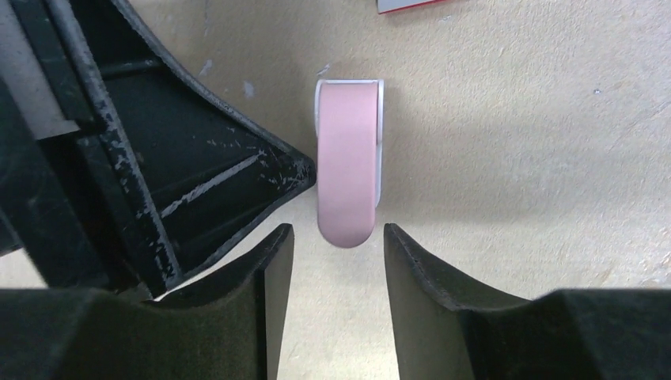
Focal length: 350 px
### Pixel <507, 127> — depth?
15.5 centimetres

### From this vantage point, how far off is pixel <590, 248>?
17.2 centimetres

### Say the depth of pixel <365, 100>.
12.7 centimetres

